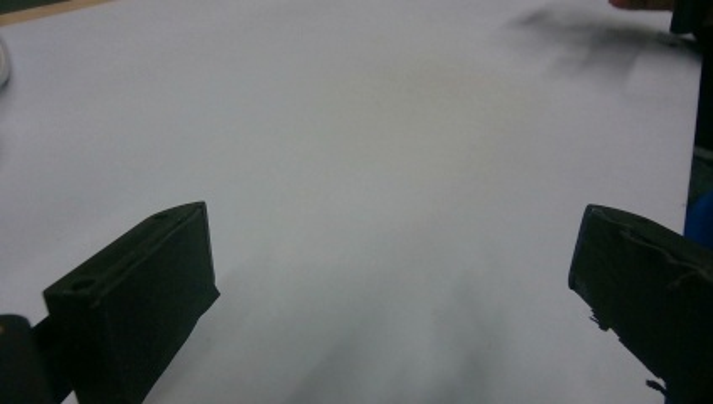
Depth of the surface at (27,59) from the viewer? -> 0.279m.
Depth of the surface at (305,189) from the viewer? -> 0.196m.
Depth of the surface at (278,197) from the viewer? -> 0.190m.
Depth of the surface at (646,268) from the viewer? -> 0.068m.
Depth of the surface at (51,372) from the viewer? -> 0.056m.
